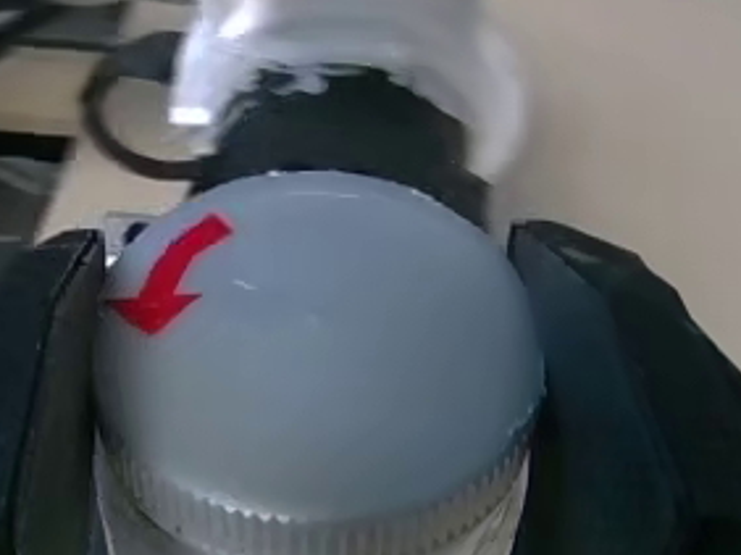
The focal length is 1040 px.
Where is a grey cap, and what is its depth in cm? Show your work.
Pixel: (316, 359)
Endpoints: (95, 374), (542, 374)
Size in pixels = 542 - 95 = 447 px
Actual size: about 5.1 cm
Depth = focal length * actual size / size in pixels = 1040 * 5.1 / 447 = 11.9 cm
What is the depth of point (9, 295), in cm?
10.7
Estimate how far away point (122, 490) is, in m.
0.12
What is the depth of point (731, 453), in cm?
8.3
